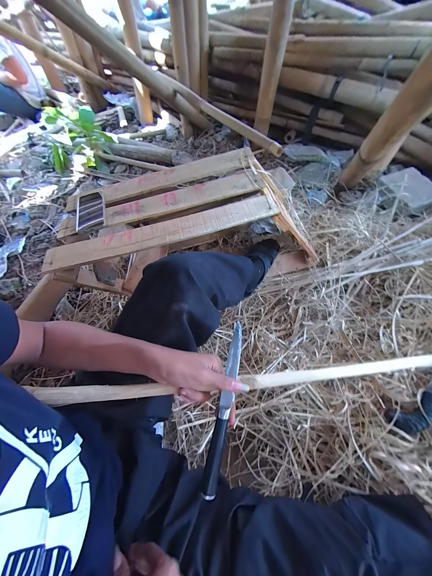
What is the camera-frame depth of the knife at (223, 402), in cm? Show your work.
Opposite edges: (240, 324), (206, 500)
Real span across the view ≈ 25.8 cm
Span in pixels = √((240 - 206)² + (500 - 324)²) = 179 px
Focal length ≈ 200 px
Depth = focal length × real span / span in pixels = 200 × 25.8 / 179 = 28.8 cm
